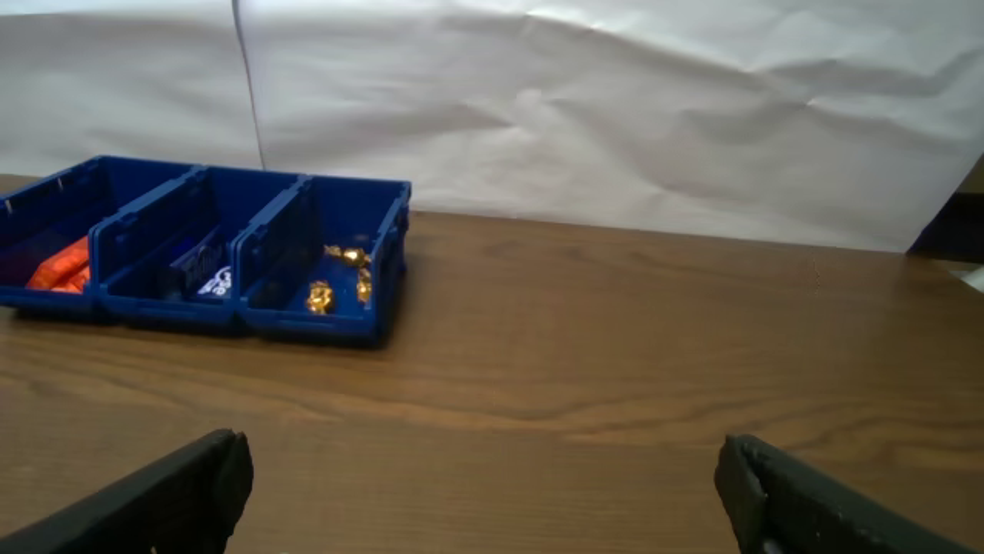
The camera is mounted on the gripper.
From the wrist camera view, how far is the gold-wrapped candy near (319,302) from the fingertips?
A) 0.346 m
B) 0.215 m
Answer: A
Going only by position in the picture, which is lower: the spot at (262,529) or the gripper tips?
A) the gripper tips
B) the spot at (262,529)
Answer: B
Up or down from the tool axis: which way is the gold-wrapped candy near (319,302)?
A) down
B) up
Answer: A
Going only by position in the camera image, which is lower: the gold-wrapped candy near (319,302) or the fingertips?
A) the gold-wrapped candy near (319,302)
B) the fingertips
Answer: B
